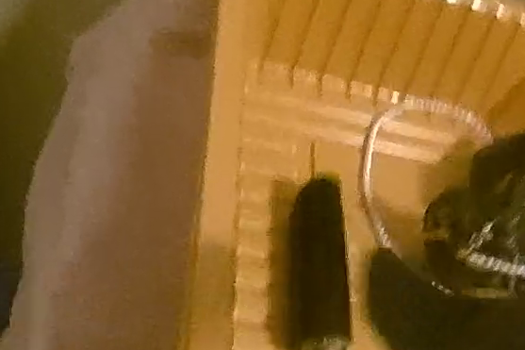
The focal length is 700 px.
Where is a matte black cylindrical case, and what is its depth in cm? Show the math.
Pixel: (315, 258)
Edge pixels: (287, 271), (348, 271)
Span in pixels = 348 - 287 = 61 px
Real span: about 2.5 cm
Distance = focal length * real span / span in pixels = 700 * 2.5 / 61 = 28.7 cm
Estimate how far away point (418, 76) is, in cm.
36.5
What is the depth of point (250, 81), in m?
0.353
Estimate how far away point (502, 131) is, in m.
0.369
